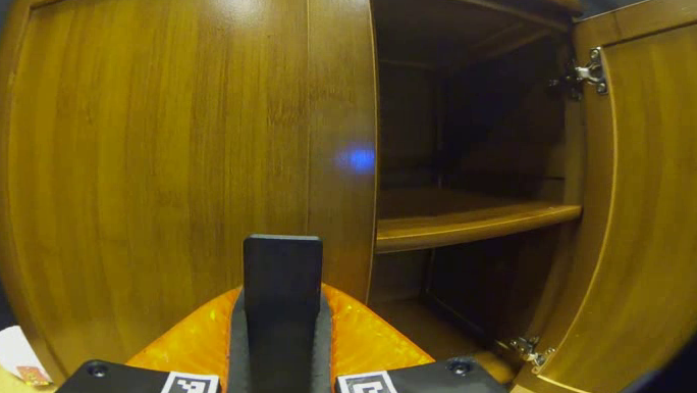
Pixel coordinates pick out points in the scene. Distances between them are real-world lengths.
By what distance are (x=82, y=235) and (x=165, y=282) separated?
0.222ft

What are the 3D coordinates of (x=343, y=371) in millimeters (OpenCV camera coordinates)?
(2, 61, 87)

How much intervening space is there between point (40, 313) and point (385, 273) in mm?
572

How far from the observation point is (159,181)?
0.162m

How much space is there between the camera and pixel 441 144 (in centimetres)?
59.5

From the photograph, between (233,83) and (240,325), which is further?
(233,83)

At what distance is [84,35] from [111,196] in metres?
0.126

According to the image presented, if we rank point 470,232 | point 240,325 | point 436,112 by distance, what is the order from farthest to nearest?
1. point 436,112
2. point 470,232
3. point 240,325

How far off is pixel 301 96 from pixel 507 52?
37.7 centimetres

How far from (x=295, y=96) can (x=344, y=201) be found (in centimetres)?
6.7

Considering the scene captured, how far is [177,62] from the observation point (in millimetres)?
150

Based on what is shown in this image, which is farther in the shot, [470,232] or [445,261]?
[445,261]

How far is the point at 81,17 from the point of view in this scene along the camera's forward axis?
12.9 centimetres

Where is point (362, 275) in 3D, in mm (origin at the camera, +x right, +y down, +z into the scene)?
(9, 47, 167)

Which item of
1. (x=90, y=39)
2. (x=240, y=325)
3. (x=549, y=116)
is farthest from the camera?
(x=549, y=116)

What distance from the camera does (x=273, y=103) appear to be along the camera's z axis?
6.33 inches

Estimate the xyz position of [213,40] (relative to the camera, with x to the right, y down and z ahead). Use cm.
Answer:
(-7.2, -9.8, 14.9)

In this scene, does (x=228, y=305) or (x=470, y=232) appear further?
(x=470, y=232)

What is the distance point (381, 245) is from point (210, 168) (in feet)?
0.428

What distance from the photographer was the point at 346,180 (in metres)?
0.163

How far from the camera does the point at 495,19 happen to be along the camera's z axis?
0.874 feet

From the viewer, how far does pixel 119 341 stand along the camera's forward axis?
17.6cm

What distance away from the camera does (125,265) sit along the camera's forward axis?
168mm
